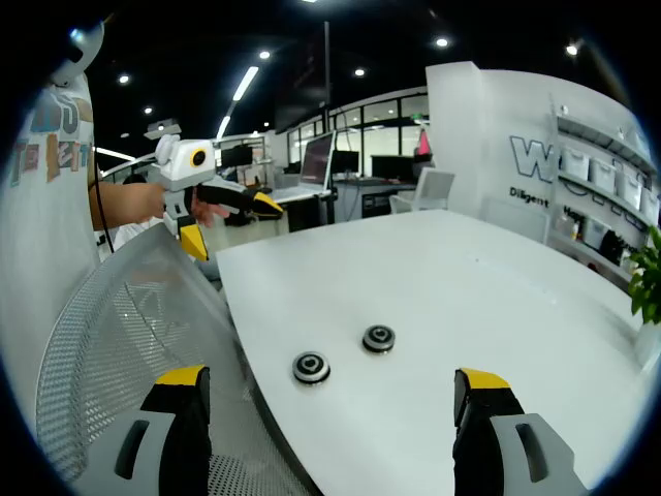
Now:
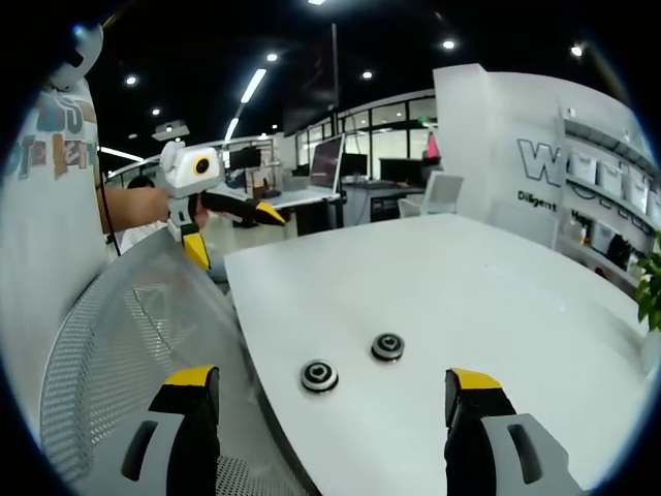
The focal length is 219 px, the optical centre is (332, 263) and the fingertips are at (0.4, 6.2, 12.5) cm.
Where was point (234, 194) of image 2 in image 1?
[231, 186]
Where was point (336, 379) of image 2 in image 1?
[328, 371]
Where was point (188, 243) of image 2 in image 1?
[185, 234]
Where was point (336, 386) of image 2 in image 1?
[328, 377]
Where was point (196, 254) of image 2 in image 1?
[194, 246]
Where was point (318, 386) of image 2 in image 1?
[310, 378]
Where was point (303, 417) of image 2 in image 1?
[296, 410]
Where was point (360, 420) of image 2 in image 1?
[353, 410]
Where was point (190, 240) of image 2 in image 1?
[187, 231]
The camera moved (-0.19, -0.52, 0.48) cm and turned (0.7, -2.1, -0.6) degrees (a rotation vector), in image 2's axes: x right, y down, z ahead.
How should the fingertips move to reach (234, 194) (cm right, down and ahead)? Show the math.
Same point in image 1: (231, 186)
Lens distortion: too large to triangulate
Depth ≈ 28.2 cm
Right of the camera ≈ -14.1 cm
Down from the camera ≈ -9.9 cm
Offset = (right, down, depth) - fingertips = (-14.1, -9.9, 28.2) - (0.4, 6.2, 12.5) = (-14.5, -16.1, 15.7) cm
Between the fingers? no
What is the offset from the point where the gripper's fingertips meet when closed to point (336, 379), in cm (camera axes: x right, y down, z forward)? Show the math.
Same point in image 1: (328, 371)
Lens distortion: small
Without the rotation = (328, 371) rotated by (-0.7, 2.1, 0.6) degrees = (335, 374)
Disparity in y = 374 - 379 = -5 px, too small to triangulate
Depth ≈ 22.2 cm
Right of the camera ≈ 0.4 cm
Down from the camera ≈ 13.1 cm
Offset = (right, down, depth) - fingertips = (0.4, 13.1, 22.2) - (0.4, 6.2, 12.5) = (0.0, 6.9, 9.7) cm
Between the fingers? no
